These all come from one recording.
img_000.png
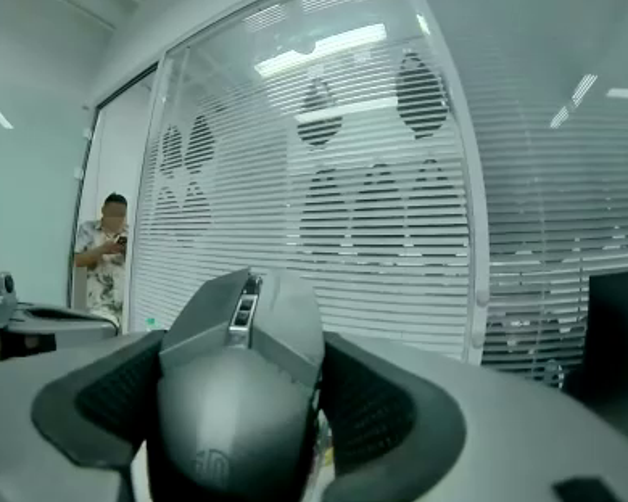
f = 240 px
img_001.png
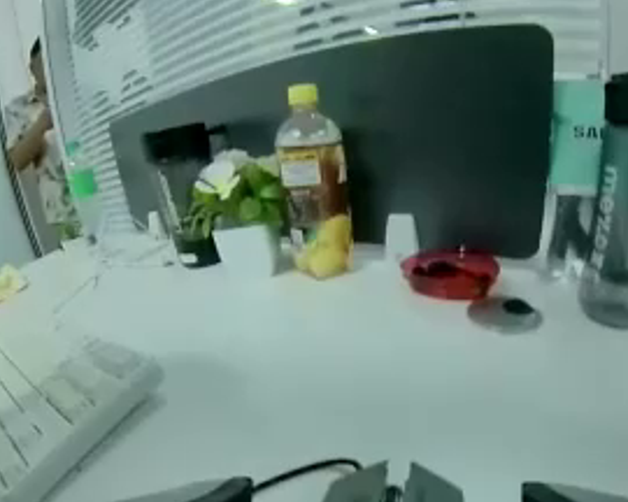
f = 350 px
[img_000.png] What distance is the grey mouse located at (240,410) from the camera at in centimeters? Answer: 7.4 cm
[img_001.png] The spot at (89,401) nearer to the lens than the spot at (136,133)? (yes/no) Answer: Yes
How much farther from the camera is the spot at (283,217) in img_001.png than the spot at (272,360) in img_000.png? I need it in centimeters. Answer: 31.7 cm
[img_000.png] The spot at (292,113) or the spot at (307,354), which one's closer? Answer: The spot at (307,354)
